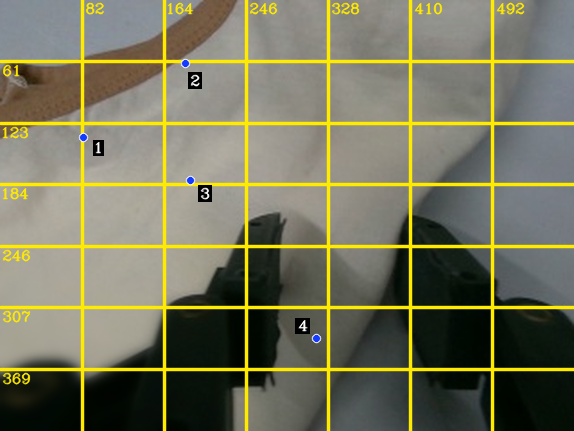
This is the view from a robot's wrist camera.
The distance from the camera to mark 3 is 12.4 centimeters.
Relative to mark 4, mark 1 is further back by 4.7 centimeters.
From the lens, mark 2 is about 13.5 centimeters away.
